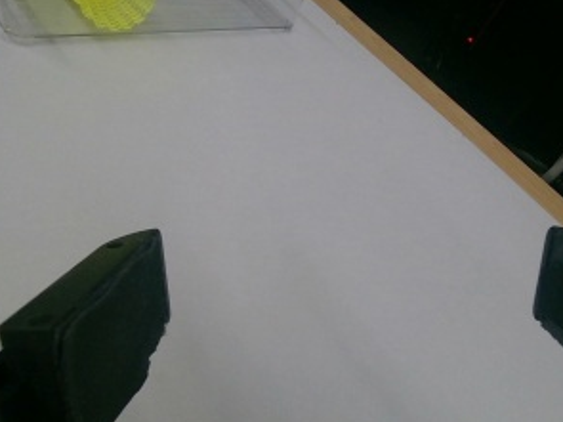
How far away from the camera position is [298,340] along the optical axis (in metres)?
0.205

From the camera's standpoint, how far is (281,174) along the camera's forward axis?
28.1 centimetres

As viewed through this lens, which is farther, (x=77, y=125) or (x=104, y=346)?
(x=77, y=125)

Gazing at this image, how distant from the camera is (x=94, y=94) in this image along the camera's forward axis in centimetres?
27.3

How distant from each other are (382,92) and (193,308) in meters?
0.301

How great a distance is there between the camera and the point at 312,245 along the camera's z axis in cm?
24.9

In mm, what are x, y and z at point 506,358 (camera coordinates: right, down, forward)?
(137, 90, 239)

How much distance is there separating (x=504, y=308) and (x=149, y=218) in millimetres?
232

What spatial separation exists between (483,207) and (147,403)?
0.291 metres

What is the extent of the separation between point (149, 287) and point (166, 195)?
15.9 cm

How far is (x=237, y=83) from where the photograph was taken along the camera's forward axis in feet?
1.095

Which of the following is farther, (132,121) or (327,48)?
(327,48)

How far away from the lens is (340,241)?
258mm

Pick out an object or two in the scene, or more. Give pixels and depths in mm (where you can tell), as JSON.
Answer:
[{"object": "box", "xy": [228, 21], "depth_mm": 375}, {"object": "shuttlecock", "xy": [113, 4]}]

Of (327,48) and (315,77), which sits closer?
(315,77)

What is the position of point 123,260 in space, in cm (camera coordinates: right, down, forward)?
(-2.9, 0.9, 7.9)

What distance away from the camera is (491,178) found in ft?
1.214

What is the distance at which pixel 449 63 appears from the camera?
1793 millimetres
